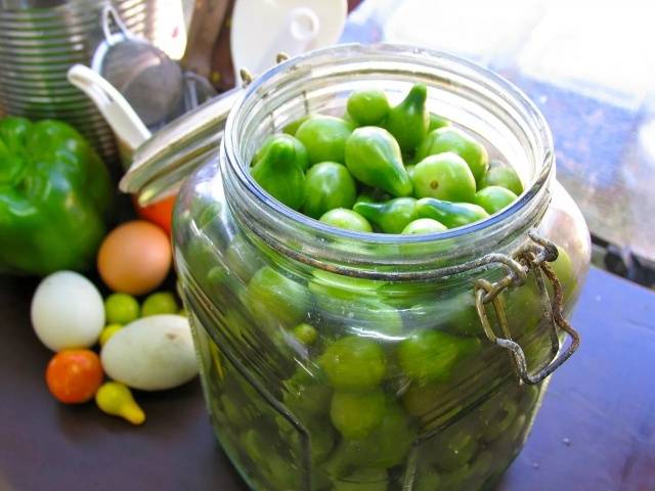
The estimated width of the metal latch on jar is 3.8 cm.
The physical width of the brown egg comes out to 4.6 cm.
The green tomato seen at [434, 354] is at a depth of 49.6 cm.
